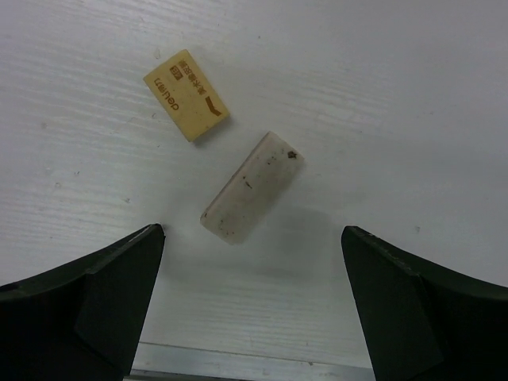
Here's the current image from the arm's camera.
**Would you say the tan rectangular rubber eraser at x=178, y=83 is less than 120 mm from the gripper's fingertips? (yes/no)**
Yes

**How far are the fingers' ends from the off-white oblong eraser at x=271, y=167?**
0.033 m

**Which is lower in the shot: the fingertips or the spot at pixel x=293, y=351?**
The spot at pixel x=293, y=351

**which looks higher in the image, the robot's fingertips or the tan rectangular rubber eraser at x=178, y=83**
The tan rectangular rubber eraser at x=178, y=83

